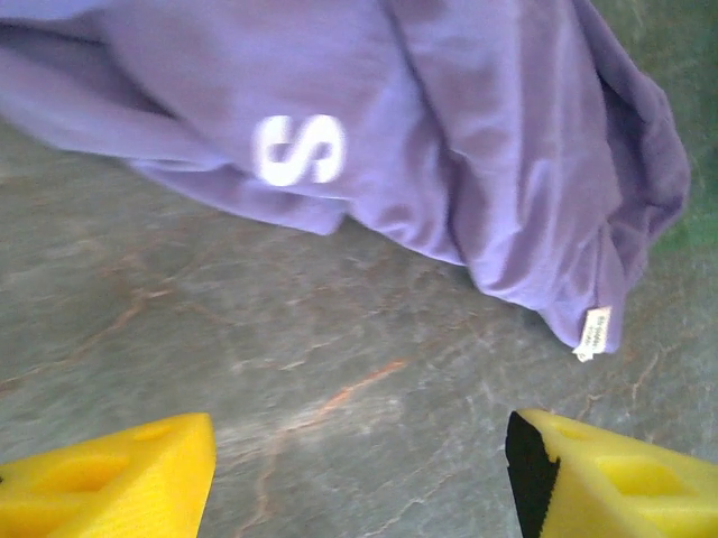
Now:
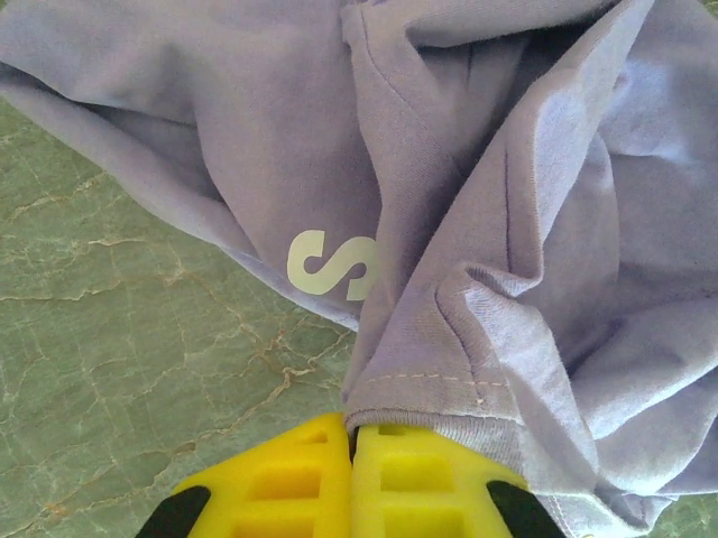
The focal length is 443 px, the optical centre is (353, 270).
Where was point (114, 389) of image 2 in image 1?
out of view
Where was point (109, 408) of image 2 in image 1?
out of view
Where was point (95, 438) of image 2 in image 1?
out of view
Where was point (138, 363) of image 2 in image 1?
out of view
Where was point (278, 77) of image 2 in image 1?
out of view
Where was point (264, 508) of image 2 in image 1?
on the gripper
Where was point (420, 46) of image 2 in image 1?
out of view
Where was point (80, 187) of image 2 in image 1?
out of view
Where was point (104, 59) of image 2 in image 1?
out of view
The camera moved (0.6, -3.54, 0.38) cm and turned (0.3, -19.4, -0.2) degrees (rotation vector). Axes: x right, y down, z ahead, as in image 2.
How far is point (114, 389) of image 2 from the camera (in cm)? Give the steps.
In image 1: out of view, so can't triangulate
Estimated depth: about 19.7 cm
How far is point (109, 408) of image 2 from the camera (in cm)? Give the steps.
In image 1: out of view, so can't triangulate
Estimated depth: about 19.8 cm
